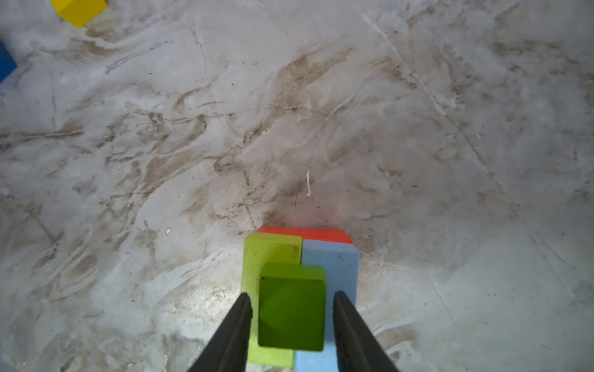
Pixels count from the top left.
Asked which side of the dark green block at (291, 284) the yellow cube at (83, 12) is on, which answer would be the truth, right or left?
left
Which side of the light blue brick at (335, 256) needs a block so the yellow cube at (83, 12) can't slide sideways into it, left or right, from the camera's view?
left
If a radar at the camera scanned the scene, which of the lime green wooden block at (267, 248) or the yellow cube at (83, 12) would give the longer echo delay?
the yellow cube
